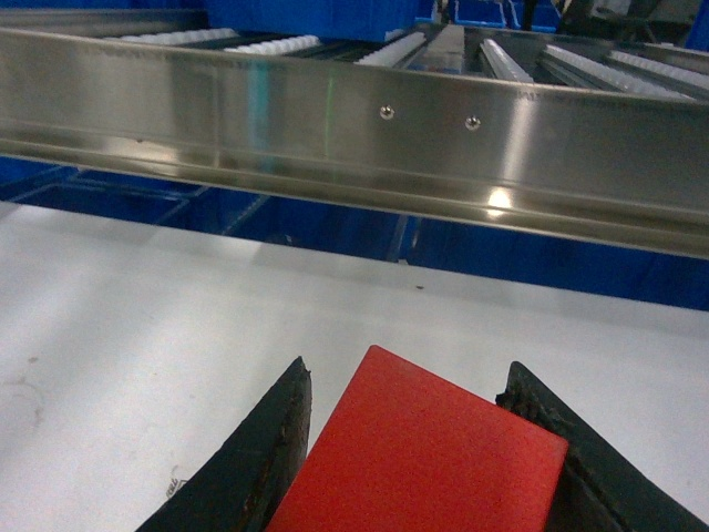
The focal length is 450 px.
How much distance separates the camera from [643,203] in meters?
0.296

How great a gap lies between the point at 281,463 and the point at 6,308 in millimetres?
399

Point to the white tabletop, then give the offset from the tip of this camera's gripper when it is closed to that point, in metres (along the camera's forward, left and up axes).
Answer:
[166,300], offset (0.265, 0.173, 0.002)

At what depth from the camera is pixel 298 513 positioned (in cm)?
6.4

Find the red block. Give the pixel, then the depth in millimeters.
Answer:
(427,461), 67 millimeters

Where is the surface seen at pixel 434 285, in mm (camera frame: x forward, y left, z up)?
(393, -62, -9)

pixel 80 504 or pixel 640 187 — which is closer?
pixel 80 504

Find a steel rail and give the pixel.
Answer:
(366, 137)

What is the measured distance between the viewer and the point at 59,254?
0.408 m

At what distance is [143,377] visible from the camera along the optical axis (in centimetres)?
30.9

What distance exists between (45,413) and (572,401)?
352mm

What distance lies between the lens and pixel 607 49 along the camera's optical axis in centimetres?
100.1

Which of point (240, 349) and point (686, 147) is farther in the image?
point (240, 349)

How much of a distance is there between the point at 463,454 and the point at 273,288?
327 millimetres

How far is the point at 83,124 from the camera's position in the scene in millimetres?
348

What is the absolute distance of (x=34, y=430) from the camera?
0.275 m

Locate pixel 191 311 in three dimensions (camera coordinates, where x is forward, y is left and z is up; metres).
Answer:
(0.357, 0.140, -0.030)

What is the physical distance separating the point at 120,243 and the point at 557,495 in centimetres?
44.6

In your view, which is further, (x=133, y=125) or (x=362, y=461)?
(x=133, y=125)

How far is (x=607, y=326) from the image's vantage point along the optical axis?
36.6 centimetres
